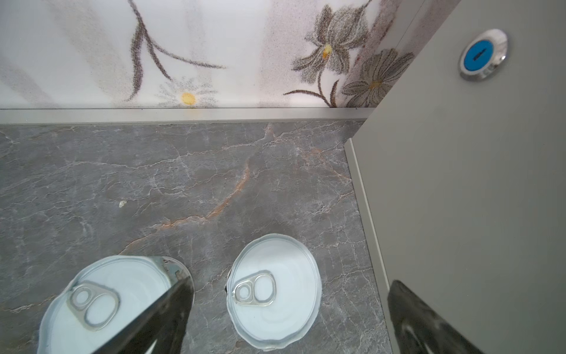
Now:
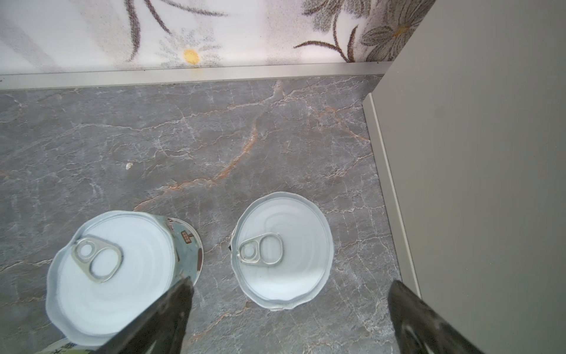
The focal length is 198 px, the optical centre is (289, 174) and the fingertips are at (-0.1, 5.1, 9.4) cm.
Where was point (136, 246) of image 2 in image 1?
[133, 290]
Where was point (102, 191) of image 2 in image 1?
[92, 230]
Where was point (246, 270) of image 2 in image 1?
[240, 310]
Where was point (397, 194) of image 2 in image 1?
[376, 230]
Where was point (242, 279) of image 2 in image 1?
[237, 321]
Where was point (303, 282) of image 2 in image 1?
[294, 320]
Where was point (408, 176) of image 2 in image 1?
[384, 215]
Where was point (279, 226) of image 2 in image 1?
[272, 266]
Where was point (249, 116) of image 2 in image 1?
[242, 155]
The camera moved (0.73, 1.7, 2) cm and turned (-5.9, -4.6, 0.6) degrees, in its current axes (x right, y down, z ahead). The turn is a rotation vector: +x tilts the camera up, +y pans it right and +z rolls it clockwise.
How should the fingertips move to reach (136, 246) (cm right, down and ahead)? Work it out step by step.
Match in image 1: (133, 290)
Lens distortion: small
Without the rotation = (133, 290) rotated by (5.9, 4.6, -0.6) degrees = (165, 260)
Shift in x = 165 - 136 = 29 px
Pixels from centre = 165 - 289 = -124 px
Depth = (focal length * move right - pixels from centre * move ahead) / shift = (198 * 0.73 - (-124) * 2) / 29 = (144.54 - (-248)) / 29 = 392.54 / 29 = 13.5 cm
Right of the camera ~ -10.5 cm
Down from the camera ~ 4.6 cm
From the fingertips = (right, down, depth) - fingertips = (-10.5, 4.6, 13.5) - (-0.1, 5.1, 9.4) = (-10.4, -0.5, 4.1) cm
If I closed now, would that point be between the fingertips? no
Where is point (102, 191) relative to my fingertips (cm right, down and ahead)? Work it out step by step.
Match in image 1: (92, 230)
Lens distortion: small
Without the rotation = (92, 230) rotated by (5.9, 4.6, -0.6) degrees = (126, 207)
Shift in x = 126 - 102 = 24 px
Pixels from centre = 126 - 289 = -163 px
Depth = (focal length * move right - pixels from centre * move ahead) / shift = (198 * 0.73 - (-163) * 2) / 24 = (144.54 - (-326)) / 24 = 470.54 / 24 = 19.6 cm
Right of the camera = (x - centre x) * depth / focal length = (102 - 289) * 19.6 / 198 = -18.5 cm
Down from the camera = (y - centre y) * depth / focal length = (191 - 174) * 19.6 / 198 = 1.7 cm
From the fingertips = (right, down, depth) - fingertips = (-18.5, 1.7, 19.6) - (-0.1, 5.1, 9.4) = (-18.4, -3.4, 10.2) cm
If I closed now, would that point be between the fingertips? no
